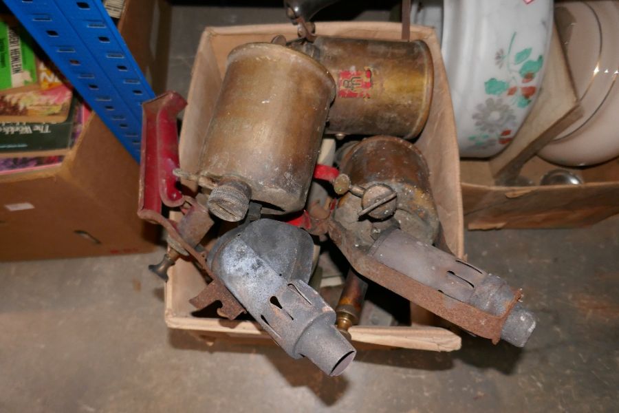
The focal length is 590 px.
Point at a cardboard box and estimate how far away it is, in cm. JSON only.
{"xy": [426, 143], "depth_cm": 67.0}
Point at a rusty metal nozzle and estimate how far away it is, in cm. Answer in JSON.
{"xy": [457, 281], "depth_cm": 49.8}
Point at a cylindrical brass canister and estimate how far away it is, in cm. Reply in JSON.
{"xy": [269, 124], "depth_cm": 52.2}
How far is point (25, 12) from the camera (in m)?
0.55
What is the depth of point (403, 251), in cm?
52.2
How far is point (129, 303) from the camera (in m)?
0.84
